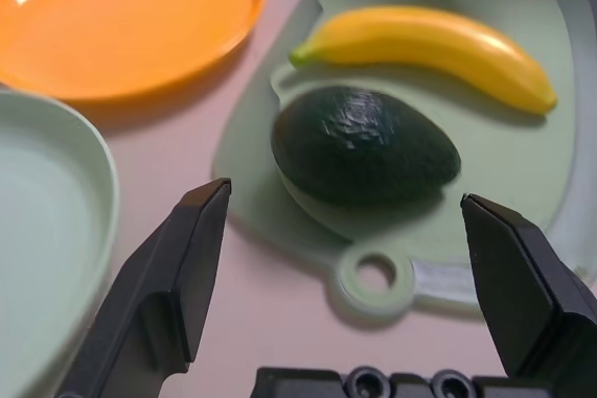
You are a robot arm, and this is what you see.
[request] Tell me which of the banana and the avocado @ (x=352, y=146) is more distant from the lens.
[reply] Between the avocado @ (x=352, y=146) and the banana, the one that lies farther from the camera is the banana.
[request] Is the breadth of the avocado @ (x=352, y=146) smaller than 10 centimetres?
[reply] yes
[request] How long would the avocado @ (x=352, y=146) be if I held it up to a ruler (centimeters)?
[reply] The longest side of the avocado @ (x=352, y=146) is approximately 8.6 centimetres.
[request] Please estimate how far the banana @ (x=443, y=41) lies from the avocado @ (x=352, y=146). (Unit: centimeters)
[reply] The real-world distance between the banana @ (x=443, y=41) and the avocado @ (x=352, y=146) is approximately 12.6 centimetres.
